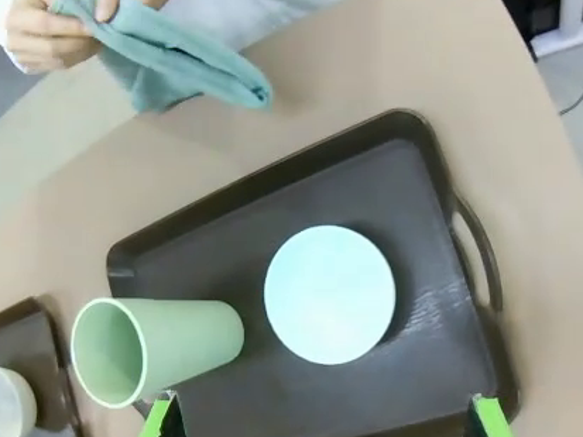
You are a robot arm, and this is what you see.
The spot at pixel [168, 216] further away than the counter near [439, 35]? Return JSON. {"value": true}
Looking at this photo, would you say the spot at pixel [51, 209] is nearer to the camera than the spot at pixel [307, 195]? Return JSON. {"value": false}
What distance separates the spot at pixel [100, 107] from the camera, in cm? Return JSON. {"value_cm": 191.7}
